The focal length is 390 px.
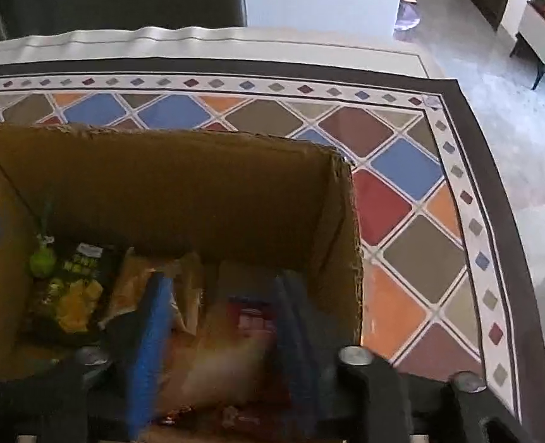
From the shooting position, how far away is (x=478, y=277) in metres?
0.33

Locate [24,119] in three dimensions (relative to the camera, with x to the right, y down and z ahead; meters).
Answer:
(-0.315, -0.126, 0.412)

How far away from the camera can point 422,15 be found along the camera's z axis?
7.129 feet

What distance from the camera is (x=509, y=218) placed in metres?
0.36

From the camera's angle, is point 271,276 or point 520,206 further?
point 520,206

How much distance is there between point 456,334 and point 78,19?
2.288ft

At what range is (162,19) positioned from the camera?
0.55 m

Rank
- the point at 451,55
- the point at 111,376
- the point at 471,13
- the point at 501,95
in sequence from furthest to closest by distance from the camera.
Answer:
1. the point at 471,13
2. the point at 451,55
3. the point at 501,95
4. the point at 111,376

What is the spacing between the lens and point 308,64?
0.49 m

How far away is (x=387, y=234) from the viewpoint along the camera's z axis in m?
0.35

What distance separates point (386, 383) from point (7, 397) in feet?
0.26

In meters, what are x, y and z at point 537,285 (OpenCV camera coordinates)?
(0.956, 0.253, 1.153)

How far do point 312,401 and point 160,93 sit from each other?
0.44 meters

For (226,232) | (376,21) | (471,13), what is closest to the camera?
(226,232)

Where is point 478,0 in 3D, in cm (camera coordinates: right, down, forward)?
(169.7, -164.4, 239.9)

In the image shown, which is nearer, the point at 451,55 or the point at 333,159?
the point at 333,159

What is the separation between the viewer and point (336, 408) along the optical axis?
0.07 meters

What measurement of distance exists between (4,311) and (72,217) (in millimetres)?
94

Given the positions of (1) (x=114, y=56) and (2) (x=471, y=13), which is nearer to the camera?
(1) (x=114, y=56)

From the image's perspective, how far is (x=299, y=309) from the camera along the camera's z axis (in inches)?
4.05

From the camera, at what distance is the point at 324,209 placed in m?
0.23

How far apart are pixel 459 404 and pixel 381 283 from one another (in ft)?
0.84

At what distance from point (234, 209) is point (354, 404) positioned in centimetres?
17.7
